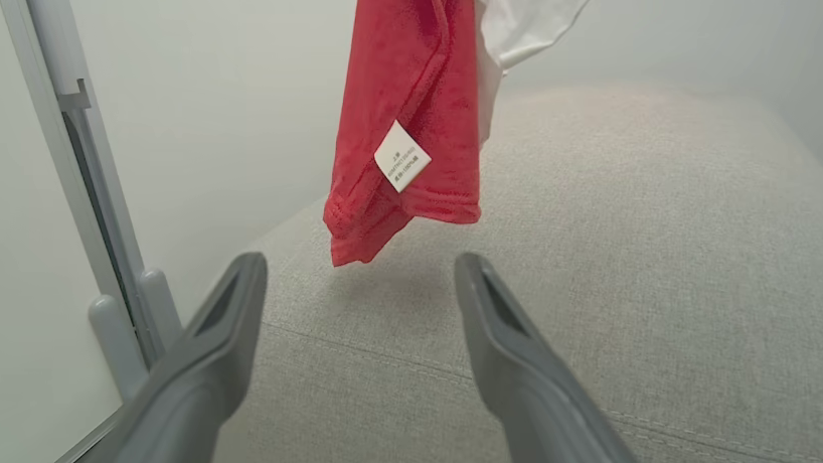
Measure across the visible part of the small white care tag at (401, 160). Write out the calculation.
Physical size ≈ 2.6 cm
Opposite edges: (383, 140), (416, 177)
Size in pixels = √((416 − 383)² + (177 − 140)²) = 50 px
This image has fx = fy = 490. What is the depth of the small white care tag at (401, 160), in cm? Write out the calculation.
Distance from the camera = focal length × physical size / size in pixels = 490 × 2.6 / 50 = 25.5 cm
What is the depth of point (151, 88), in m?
0.660
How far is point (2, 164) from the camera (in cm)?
51.2
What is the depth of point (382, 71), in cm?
25.1
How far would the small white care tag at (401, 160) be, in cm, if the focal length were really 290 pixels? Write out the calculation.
Distance from the camera = focal length × physical size / size in pixels = 290 × 2.6 / 50 = 15.1 cm
